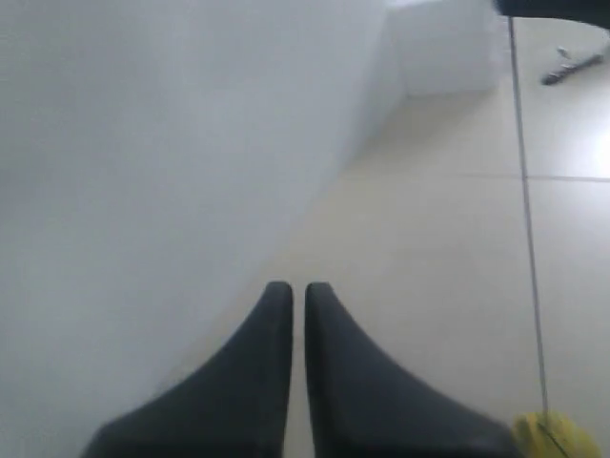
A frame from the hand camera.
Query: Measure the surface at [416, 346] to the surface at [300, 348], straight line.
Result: About 15.7 cm.
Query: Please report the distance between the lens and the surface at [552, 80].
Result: Around 114.5 cm.
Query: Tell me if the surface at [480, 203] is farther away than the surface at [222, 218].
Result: Yes.
